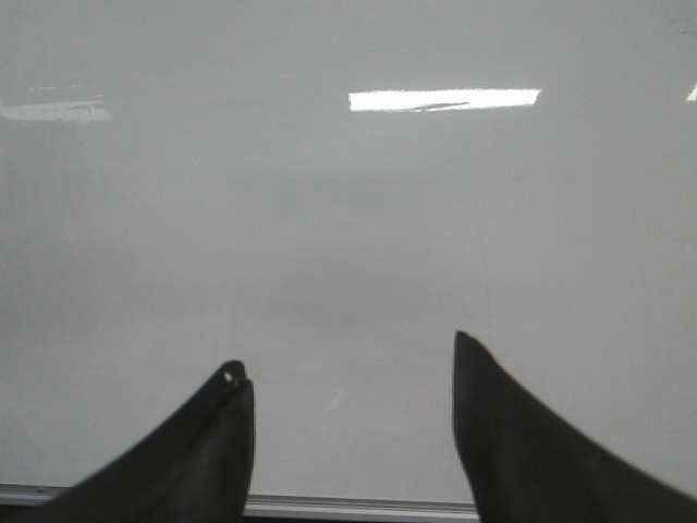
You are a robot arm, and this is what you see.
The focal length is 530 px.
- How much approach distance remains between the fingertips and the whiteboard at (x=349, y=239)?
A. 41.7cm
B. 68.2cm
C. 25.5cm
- C.
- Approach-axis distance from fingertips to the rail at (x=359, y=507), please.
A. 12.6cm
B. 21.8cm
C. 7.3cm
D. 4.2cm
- B.
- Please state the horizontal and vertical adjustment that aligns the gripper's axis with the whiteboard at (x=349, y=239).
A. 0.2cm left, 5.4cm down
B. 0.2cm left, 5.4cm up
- A.
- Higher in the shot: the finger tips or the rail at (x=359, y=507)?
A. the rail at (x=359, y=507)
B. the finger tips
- B.
